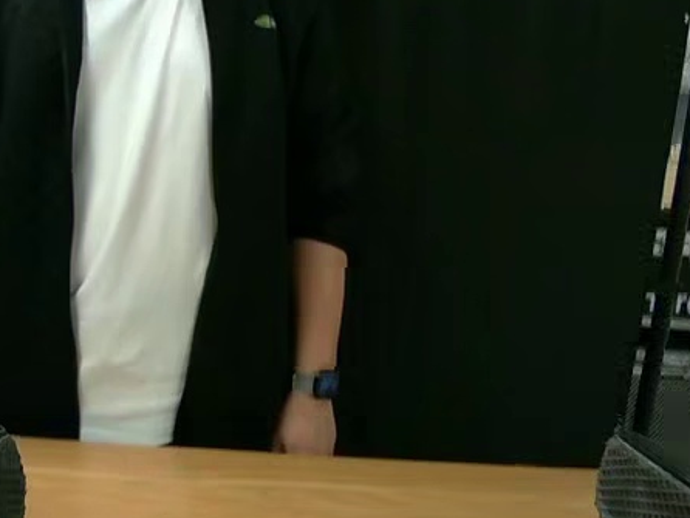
[request] camera distance: the spot at pixel (x=25, y=348) less than the spot at pixel (x=396, y=234)? Yes or no?
[reply] yes
[request] How far is the spot at pixel (x=172, y=506) from the spot at pixel (x=396, y=234), in mm?
[reply] about 480 millimeters
[request] Estimate depth: the spot at pixel (x=172, y=506). (in mm)
[reply] about 578 millimeters
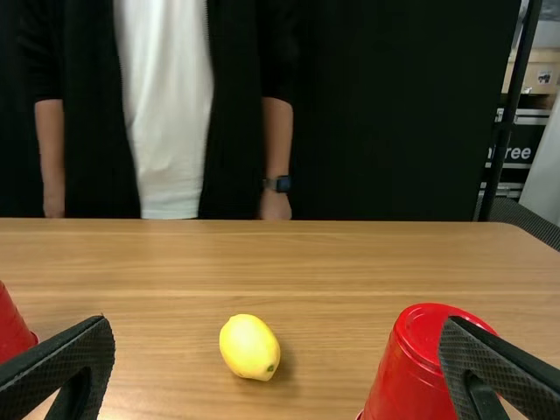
[request] camera distance: the spot at pixel (x=255, y=218) less than the spot at pixel (x=514, y=125)? Yes or no?
[reply] yes
[request] How far is the spot at pixel (x=170, y=328) from the spot at pixel (x=512, y=241), in mm?
[reply] about 563 millimeters
[request] Estimate depth: the spot at pixel (x=518, y=121). (in mm)
[reply] about 1891 millimeters
